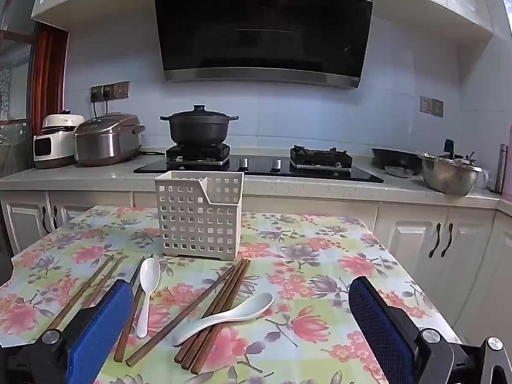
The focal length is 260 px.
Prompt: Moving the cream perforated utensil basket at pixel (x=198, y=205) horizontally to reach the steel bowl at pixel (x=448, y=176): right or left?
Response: right

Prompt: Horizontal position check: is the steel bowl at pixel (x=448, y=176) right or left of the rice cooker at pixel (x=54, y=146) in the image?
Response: right

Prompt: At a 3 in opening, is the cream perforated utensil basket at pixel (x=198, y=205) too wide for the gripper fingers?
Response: yes

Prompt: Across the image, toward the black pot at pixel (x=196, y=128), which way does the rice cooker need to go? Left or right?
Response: right

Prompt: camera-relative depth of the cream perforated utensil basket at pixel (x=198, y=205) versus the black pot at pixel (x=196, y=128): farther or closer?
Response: closer

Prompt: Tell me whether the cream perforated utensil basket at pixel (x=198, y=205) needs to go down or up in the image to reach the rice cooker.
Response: up

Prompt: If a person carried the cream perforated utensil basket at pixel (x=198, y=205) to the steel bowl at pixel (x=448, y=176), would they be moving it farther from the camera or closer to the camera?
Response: farther

